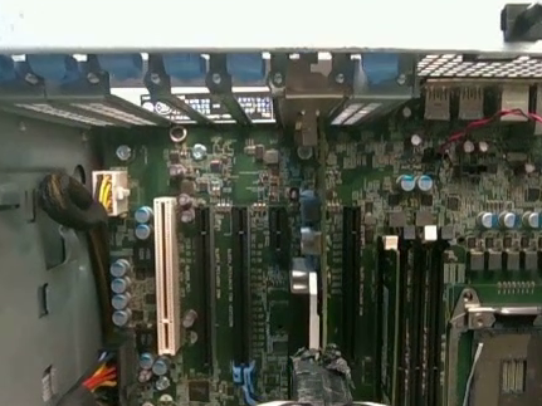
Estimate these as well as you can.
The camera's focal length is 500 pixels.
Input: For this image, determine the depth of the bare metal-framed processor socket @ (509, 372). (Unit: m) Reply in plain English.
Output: From the lens, the bare metal-framed processor socket @ (509, 372) is about 0.274 metres away.
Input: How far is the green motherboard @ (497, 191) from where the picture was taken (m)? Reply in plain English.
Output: The green motherboard @ (497, 191) is at a depth of 0.271 metres.
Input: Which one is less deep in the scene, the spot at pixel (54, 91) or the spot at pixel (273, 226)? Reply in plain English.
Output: Comparing the spot at pixel (54, 91) with the spot at pixel (273, 226), the nearer to the camera is the spot at pixel (54, 91).
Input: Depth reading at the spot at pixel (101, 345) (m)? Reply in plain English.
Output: Looking through the camera, the spot at pixel (101, 345) is about 0.281 metres away.
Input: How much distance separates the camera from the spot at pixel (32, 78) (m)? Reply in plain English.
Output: In this image, the depth of the spot at pixel (32, 78) is roughly 0.166 metres.
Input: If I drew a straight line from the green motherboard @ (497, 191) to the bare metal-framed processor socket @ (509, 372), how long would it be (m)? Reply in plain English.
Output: Straight-line distance, the green motherboard @ (497, 191) to the bare metal-framed processor socket @ (509, 372): 0.105 metres.
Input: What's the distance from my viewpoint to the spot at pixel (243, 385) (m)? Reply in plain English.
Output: The estimated depth of the spot at pixel (243, 385) from the camera is 0.276 metres.
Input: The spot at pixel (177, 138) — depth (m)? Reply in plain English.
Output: The camera depth at the spot at pixel (177, 138) is 0.275 metres.
